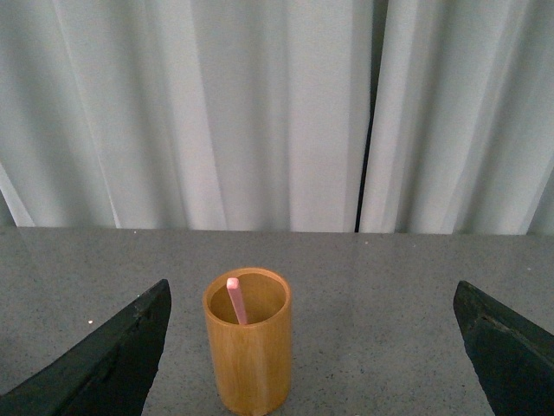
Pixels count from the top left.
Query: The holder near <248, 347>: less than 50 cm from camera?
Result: yes
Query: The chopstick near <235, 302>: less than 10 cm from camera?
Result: no
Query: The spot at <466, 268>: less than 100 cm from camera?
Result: yes
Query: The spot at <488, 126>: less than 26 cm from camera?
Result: no
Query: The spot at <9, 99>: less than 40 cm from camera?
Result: no
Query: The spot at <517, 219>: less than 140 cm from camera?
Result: yes
